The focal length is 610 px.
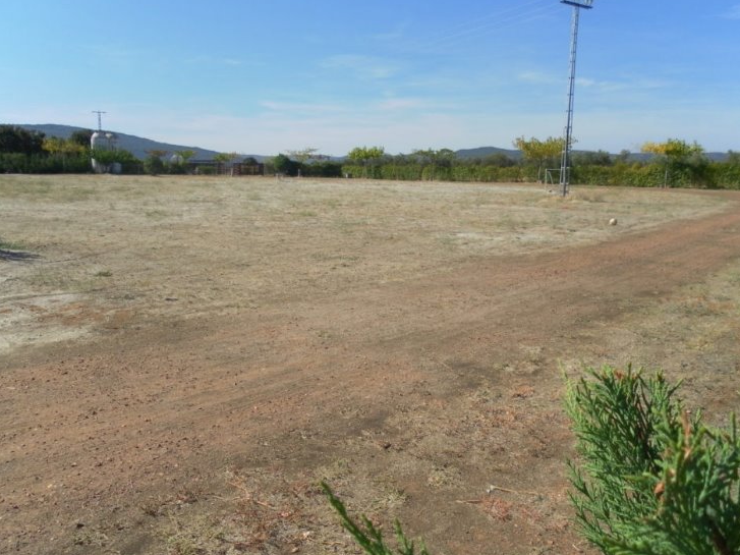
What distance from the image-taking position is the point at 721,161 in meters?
45.5

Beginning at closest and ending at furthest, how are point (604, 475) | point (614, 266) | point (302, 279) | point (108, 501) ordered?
point (604, 475), point (108, 501), point (302, 279), point (614, 266)

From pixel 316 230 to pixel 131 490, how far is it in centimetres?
1378

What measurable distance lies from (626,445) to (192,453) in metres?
3.42

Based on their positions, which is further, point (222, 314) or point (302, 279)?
point (302, 279)

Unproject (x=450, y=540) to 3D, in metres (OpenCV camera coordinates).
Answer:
(0.44, 1.44, 3.34)

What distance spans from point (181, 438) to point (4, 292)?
590 cm

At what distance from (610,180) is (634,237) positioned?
35993 millimetres

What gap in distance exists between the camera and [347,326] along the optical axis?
7.43 metres

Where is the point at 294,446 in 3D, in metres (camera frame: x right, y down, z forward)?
(-0.54, 1.21, 4.36)

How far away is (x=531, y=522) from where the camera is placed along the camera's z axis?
11.6 ft

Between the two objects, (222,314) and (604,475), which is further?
(222,314)

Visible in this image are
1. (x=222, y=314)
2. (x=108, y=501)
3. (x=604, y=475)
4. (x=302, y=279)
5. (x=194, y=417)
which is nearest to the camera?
(x=604, y=475)

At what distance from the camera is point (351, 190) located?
39009 mm

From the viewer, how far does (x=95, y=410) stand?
190 inches

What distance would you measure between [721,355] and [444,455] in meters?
4.03

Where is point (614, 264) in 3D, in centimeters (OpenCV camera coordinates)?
(488, -26, 1229)

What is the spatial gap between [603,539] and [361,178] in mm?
69319

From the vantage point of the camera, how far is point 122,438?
4388 mm

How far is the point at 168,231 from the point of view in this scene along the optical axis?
16370mm

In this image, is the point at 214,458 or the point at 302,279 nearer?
the point at 214,458

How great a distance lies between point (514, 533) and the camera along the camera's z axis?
11.3 feet

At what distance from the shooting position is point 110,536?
3.25 meters
